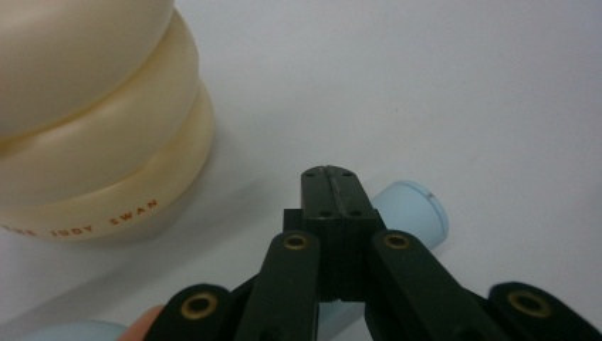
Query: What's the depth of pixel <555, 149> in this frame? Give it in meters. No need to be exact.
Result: 0.18 m
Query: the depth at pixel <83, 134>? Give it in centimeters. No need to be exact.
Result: 9 cm
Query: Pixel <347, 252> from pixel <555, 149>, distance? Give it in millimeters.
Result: 177 mm
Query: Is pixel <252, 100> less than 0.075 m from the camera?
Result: no
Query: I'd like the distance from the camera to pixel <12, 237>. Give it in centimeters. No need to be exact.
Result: 14 cm
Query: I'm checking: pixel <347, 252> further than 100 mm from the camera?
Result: no
